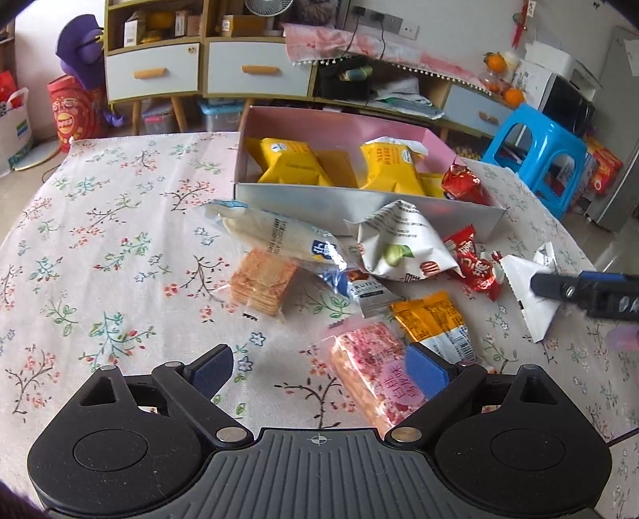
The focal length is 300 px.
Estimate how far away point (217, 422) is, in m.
0.064
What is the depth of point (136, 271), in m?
0.192
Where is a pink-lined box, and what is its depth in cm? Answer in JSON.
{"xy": [320, 200], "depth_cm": 21.6}
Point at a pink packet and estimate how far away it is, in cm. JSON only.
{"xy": [368, 359], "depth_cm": 14.8}
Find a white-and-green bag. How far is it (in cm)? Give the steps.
Location: (399, 244)
Endpoints: (385, 205), (417, 280)
Apparent size = √((417 - 385)² + (280 - 205)²) = 82 px
Actual size ≈ 5.5 cm
Depth = focal length · actual size / apparent size = 300 · 5.5 / 82 = 20.1 cm
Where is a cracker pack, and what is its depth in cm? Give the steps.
Location: (262, 280)
Endpoints: (236, 270), (285, 291)
Apparent size = √((285 - 236)² + (291 - 270)²) = 53 px
Actual size ≈ 3.4 cm
Depth = focal length · actual size / apparent size = 300 · 3.4 / 53 = 19.2 cm
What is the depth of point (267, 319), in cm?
18.6
